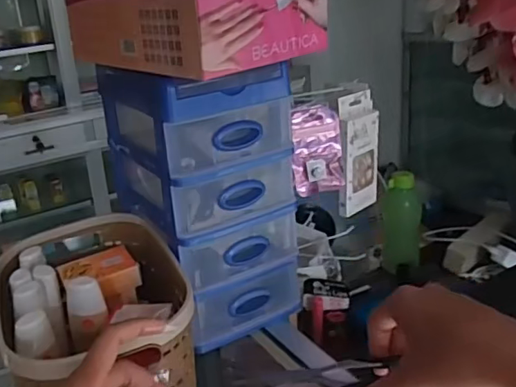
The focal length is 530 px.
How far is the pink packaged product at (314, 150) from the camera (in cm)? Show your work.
Opposite edges: (313, 103), (316, 193)
Actual size ≈ 10.3 cm
Size in the image = sqrt((316 - 313)^2 + (193 - 103)^2) = 90 px
Depth = focal length * actual size / size in the image = 530 * 10.3 / 90 = 60.7 cm
